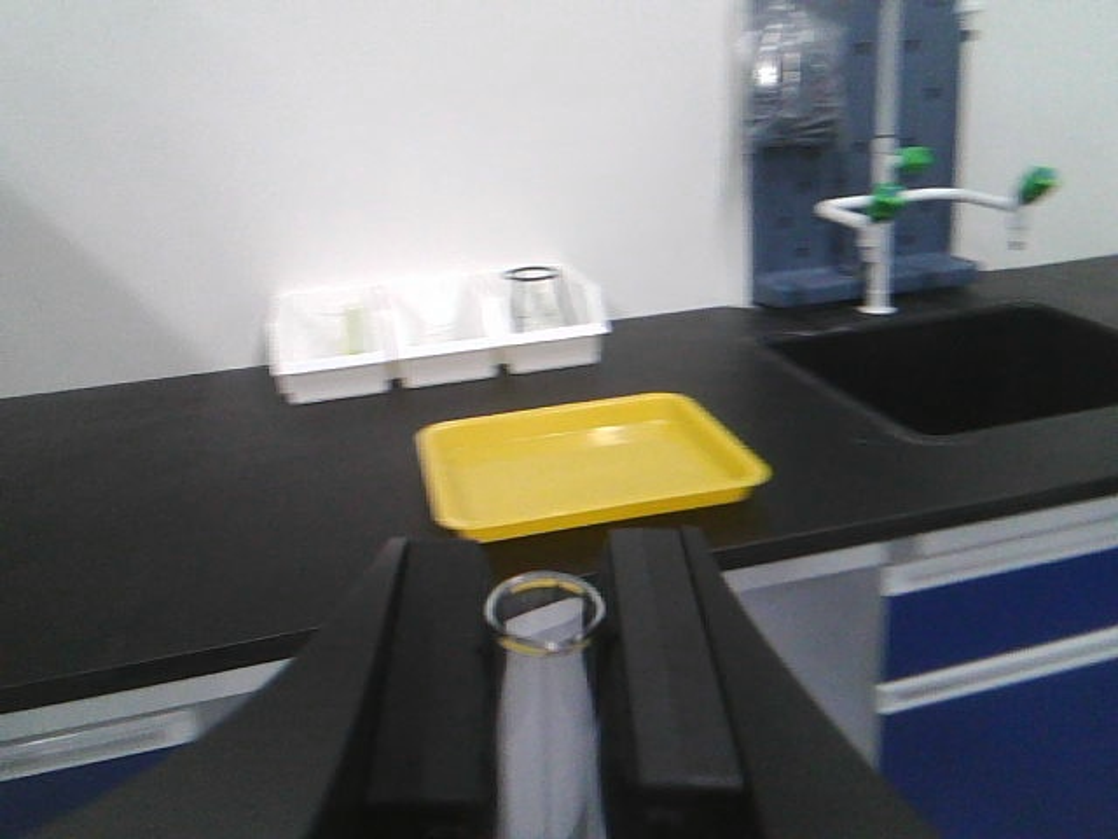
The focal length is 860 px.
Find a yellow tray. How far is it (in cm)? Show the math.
Pixel: (577, 464)
Opposite edges: (427, 488), (735, 438)
Size in the image = √((735 − 427)² + (488 − 438)²) = 312 px
Actual size ≈ 34.0 cm
Depth = focal length × actual size / size in the image = 860 × 34.0 / 312 = 93.7 cm
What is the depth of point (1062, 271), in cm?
162.0
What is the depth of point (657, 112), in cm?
142.0
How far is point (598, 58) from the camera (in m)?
1.37
